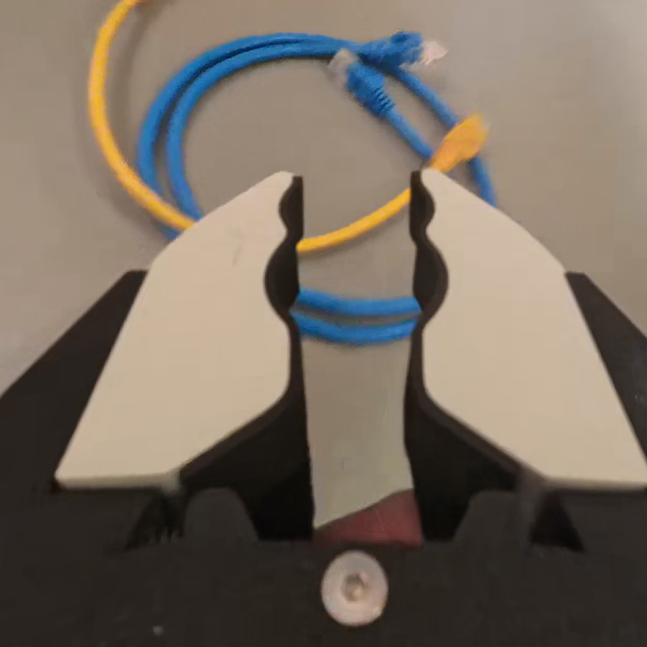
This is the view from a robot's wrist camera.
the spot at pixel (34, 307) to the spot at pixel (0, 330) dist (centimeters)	1.2
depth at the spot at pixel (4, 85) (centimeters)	20.9
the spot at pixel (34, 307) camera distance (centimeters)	19.1
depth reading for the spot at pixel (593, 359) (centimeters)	7.7
